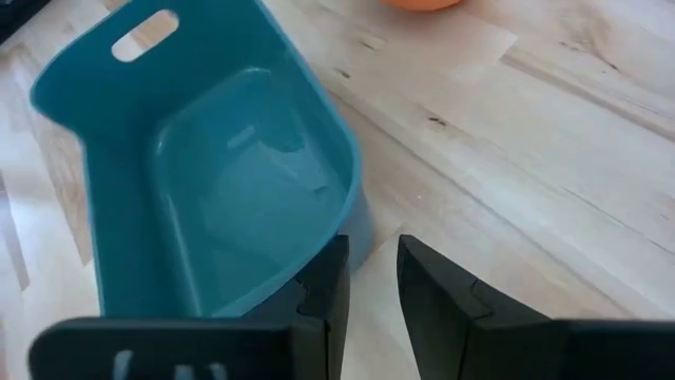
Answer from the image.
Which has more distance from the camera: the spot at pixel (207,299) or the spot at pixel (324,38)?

It would be the spot at pixel (324,38).

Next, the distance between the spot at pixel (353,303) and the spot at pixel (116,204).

approx 15.3 centimetres

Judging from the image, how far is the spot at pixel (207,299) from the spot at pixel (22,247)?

The distance is about 19.4 centimetres.

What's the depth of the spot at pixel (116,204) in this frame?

Close to 20.4 centimetres.

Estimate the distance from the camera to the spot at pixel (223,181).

Roughly 23.2 centimetres.

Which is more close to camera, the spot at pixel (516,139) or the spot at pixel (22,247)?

The nearer one is the spot at pixel (516,139).

